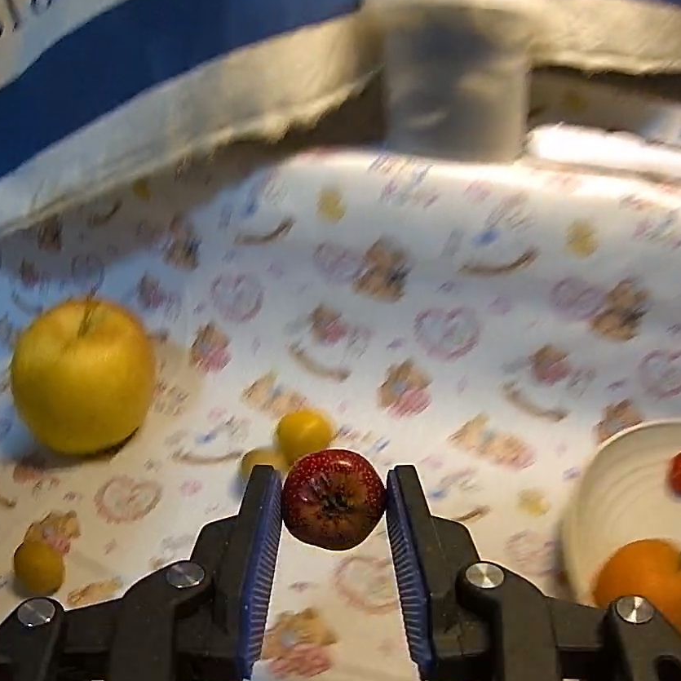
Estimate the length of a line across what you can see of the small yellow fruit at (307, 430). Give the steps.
Physical size ~ 2.9 cm
Edge pixels: (277, 444), (329, 420)
Size in pixels = sqrt((329 - 277)**2 + (444 - 420)**2) = 57 px
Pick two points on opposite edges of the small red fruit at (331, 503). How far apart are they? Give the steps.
Physical size ~ 2.5 cm
Edge pixels: (319, 546), (347, 450)
Size in pixels = sqrt((347 - 319)**2 + (546 - 450)**2) = 100 px
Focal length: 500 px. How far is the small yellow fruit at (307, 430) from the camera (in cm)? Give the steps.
Distance = focal length * physical size / size in pixels = 500 * 2.9 / 57 = 25.4 cm
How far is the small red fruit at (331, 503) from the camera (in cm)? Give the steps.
Distance = focal length * physical size / size in pixels = 500 * 2.5 / 100 = 12.5 cm
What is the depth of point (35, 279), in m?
0.358
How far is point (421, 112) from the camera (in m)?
0.240
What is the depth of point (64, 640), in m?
0.062
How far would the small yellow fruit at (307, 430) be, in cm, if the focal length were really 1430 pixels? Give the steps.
Distance = focal length * physical size / size in pixels = 1430 * 2.9 / 57 = 72.8 cm
